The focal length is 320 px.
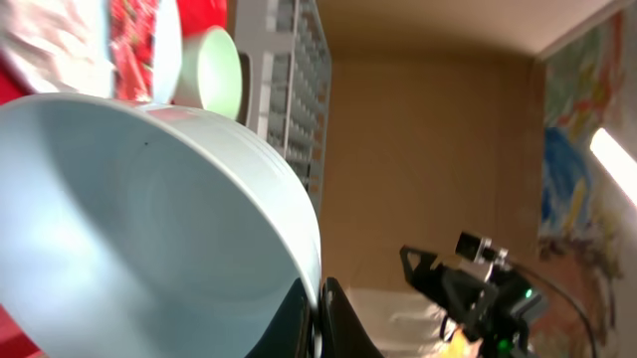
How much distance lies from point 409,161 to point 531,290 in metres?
0.611

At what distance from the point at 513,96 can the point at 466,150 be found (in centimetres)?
22.6

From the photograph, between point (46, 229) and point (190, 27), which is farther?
point (190, 27)

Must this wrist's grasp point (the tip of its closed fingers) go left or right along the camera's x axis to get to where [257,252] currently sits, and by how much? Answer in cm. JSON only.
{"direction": "left", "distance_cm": 2.3}

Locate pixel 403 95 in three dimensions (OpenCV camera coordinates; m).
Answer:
(0.275, -0.273, 1.045)

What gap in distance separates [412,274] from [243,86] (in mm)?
406

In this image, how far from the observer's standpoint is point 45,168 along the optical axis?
105mm

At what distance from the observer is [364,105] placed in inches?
41.39

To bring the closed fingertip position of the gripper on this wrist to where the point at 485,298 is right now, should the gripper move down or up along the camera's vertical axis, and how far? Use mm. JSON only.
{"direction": "down", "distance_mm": 127}

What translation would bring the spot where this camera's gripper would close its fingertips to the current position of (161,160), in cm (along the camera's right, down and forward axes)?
(-5.7, -4.1, 2.3)

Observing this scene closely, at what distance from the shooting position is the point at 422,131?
1.045m

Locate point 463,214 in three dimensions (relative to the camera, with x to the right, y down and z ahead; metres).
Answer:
(0.470, 0.111, 1.046)

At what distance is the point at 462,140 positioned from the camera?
104.0cm

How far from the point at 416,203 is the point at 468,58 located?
1.602 feet

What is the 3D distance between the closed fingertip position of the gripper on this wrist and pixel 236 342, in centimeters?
5.2

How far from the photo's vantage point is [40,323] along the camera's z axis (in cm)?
11.4

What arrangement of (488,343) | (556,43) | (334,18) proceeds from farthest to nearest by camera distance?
(556,43) > (334,18) > (488,343)

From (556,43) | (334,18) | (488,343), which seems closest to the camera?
(488,343)

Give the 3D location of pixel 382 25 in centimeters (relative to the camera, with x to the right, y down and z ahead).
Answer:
(17.0, -41.1, 85.3)

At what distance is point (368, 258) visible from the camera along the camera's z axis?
3.491ft

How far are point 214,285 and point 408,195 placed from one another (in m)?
0.978

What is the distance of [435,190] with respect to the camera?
1049mm

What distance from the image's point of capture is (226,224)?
12.5cm

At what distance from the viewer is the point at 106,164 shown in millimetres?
117

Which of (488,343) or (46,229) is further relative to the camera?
(488,343)

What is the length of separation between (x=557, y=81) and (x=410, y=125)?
470 mm

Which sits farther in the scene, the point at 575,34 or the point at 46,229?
the point at 575,34
